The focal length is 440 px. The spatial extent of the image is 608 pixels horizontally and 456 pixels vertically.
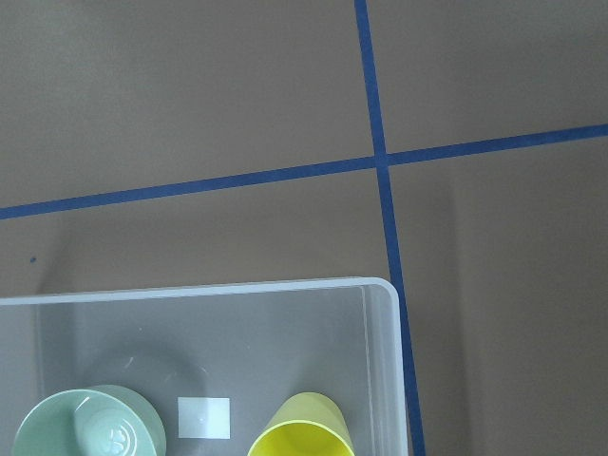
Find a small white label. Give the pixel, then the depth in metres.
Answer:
[205, 417], 0.378 metres

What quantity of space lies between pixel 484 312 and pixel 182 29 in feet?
1.14

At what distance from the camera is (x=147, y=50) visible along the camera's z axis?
380 mm

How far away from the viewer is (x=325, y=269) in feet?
1.21

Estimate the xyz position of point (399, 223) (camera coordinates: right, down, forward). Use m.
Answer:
(0.078, -0.006, 0.364)

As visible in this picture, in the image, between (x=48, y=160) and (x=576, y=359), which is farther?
(x=48, y=160)

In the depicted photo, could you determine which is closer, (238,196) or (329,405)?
(329,405)

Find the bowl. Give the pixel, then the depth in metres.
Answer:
[91,427], 0.385 metres

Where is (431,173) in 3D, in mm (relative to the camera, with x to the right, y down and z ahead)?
(104, -47, 362)

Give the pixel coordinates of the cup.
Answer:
(301, 439)

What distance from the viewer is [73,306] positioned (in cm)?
38.7

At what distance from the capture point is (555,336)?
1.162 feet

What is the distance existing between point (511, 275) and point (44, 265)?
1.306ft

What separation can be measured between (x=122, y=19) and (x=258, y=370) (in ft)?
1.07

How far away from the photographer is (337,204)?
368 millimetres

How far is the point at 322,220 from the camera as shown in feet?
1.21

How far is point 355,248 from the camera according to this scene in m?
0.37

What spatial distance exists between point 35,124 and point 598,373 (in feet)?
1.70

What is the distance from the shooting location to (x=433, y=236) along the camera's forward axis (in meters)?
0.36
